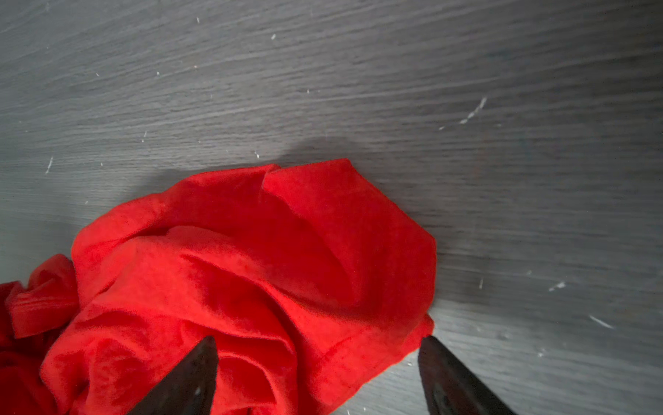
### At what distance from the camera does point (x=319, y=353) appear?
12.4 centimetres.

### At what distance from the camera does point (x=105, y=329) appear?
15.5 centimetres.

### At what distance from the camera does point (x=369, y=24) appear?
10.9 centimetres.

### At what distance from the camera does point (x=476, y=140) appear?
10.1 centimetres.

